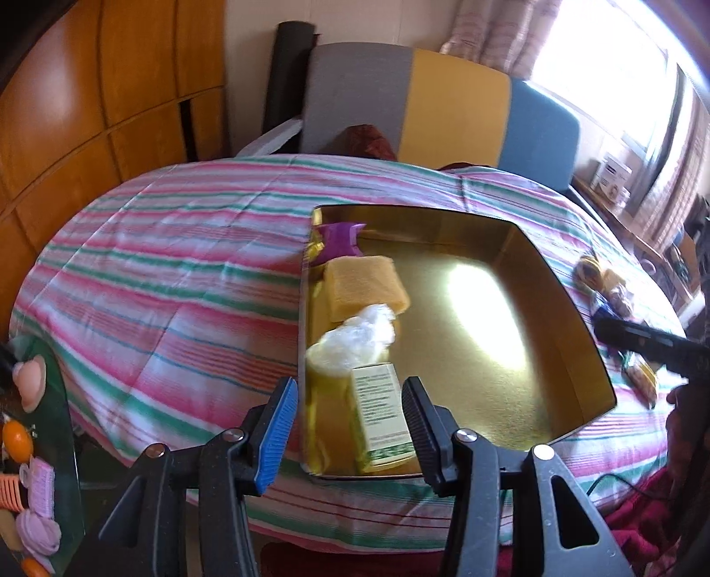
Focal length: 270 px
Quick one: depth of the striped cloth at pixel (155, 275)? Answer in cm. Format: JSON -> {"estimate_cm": 28.0}
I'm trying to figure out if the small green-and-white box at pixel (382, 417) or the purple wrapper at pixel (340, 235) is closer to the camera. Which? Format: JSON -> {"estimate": "small green-and-white box"}
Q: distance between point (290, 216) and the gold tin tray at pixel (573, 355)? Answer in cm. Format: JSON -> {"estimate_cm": 39.7}
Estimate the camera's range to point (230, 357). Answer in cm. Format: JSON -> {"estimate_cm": 22.1}
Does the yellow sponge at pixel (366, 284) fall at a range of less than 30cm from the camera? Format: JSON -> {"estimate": true}
